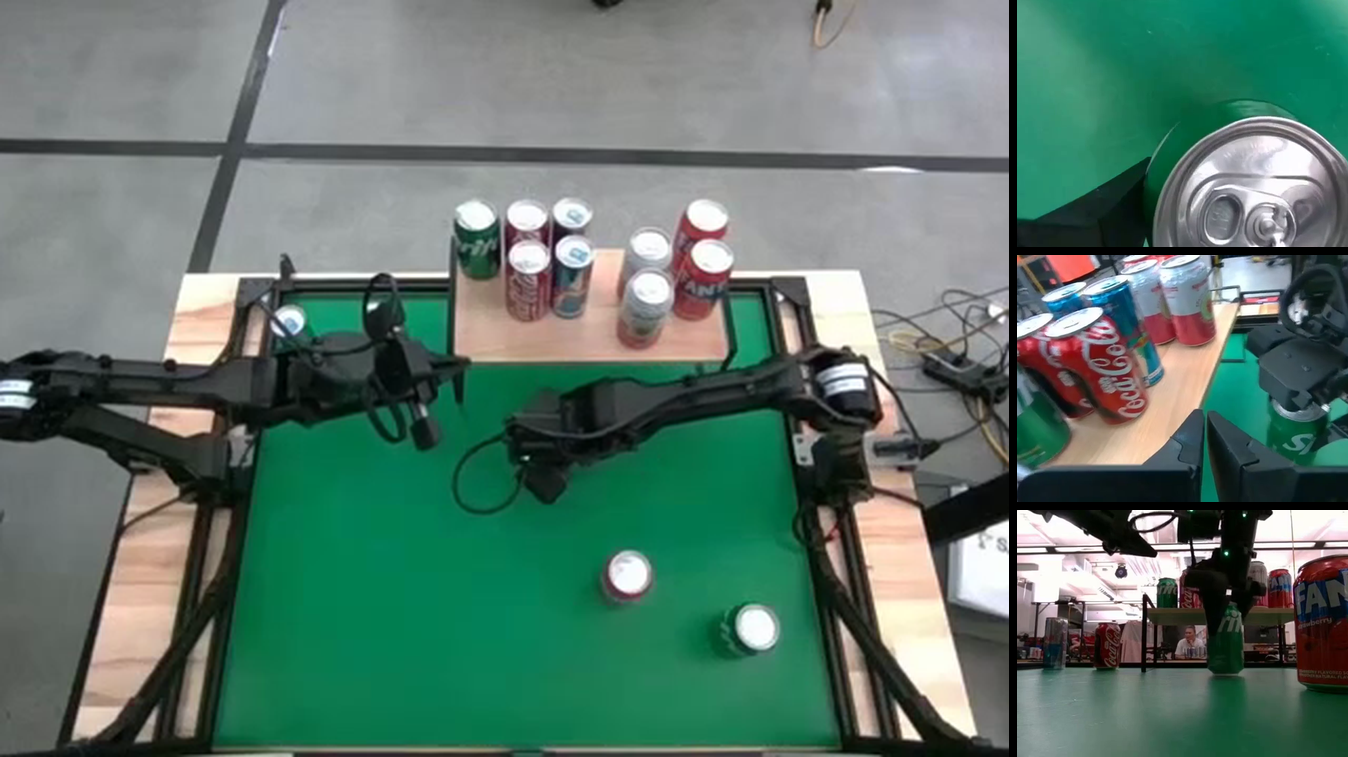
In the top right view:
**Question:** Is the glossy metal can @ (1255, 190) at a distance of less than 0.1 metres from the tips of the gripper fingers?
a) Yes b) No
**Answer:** a

